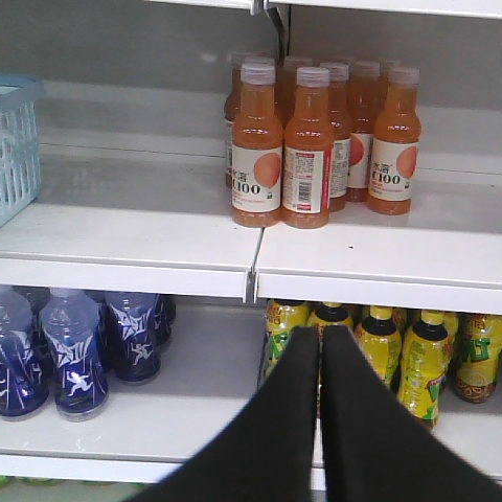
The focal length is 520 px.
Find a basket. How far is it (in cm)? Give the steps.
Pixel: (12, 141)
Endpoints: (14, 75), (14, 214)
Size in pixels = 214 − 75 = 139 px
Physical size ≈ 17.6 cm
Depth = focal length × physical size ÷ size in pixels = 520 × 17.6 ÷ 139 = 65.8 cm
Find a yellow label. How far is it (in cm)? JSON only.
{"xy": [381, 349], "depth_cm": 69.9}
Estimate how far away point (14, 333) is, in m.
0.687
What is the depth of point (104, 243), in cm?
60.2
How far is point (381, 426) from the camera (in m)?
0.076
